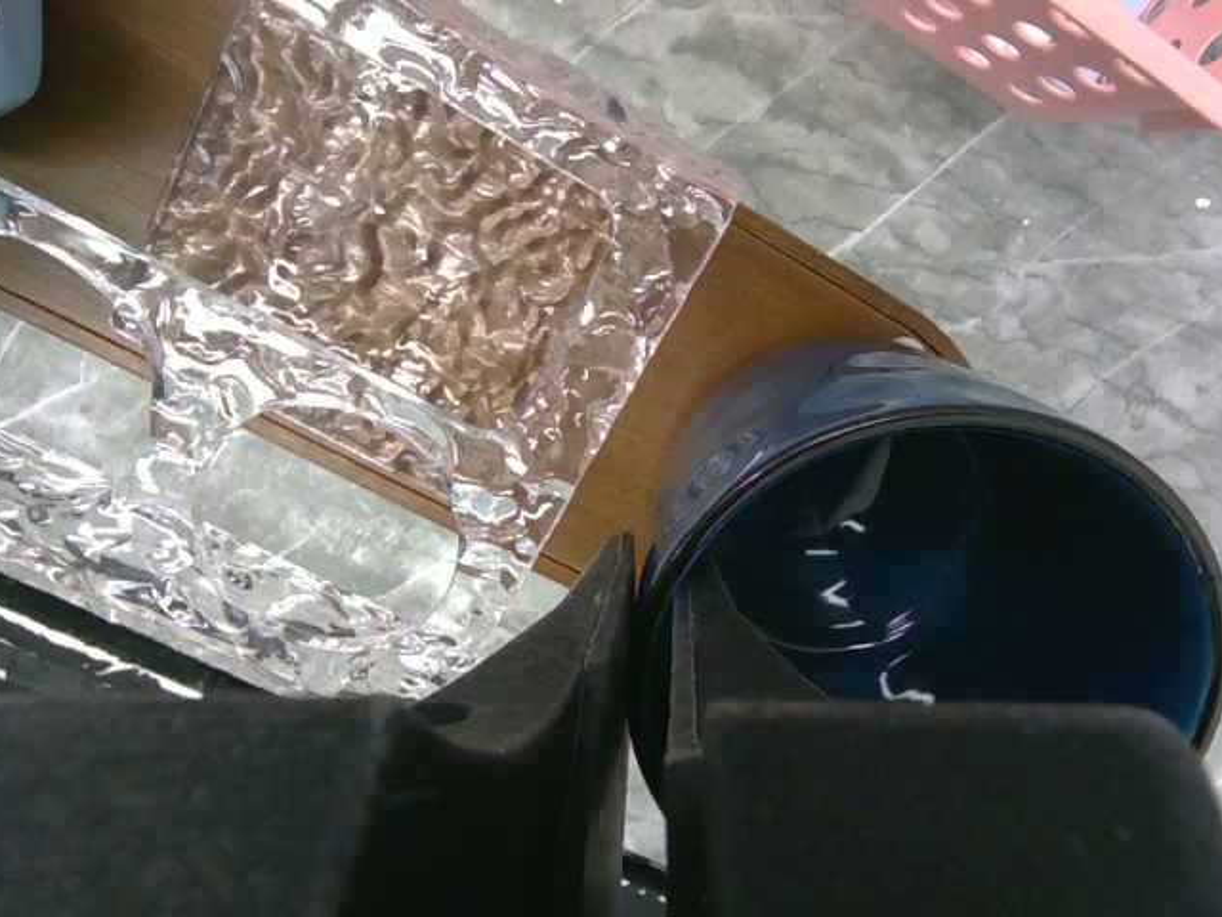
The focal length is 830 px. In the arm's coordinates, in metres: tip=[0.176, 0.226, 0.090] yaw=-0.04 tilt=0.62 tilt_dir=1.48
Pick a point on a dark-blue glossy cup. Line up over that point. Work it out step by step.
Dark-blue glossy cup: pixel (953, 549)
Where the gripper would land: (661, 475)
Error right in the image ≈ 0.064 m
Error up in the image ≈ -0.010 m
Image right, in the arm's axes = (cos(yaw), sin(yaw)) = (cos(-0.04), sin(-0.04)) = (0.999, -0.040)
Image up, in the arm's axes = (-sin(yaw), cos(yaw)) = (0.040, 0.999)
Move = error right × image right + error up × image up = 0.064 × (0.999, -0.040) + (-0.010) × (0.040, 0.999) = (0.064, -0.013) m
Goal = tip + move = (0.176, 0.226) + (0.064, -0.013) = (0.240, 0.213) m
Distance to move = √(0.064² + (-0.013)²) = 0.065 m
Lined up before the move (within 0.02 m)? 0.065 ≥ 0.02, so no
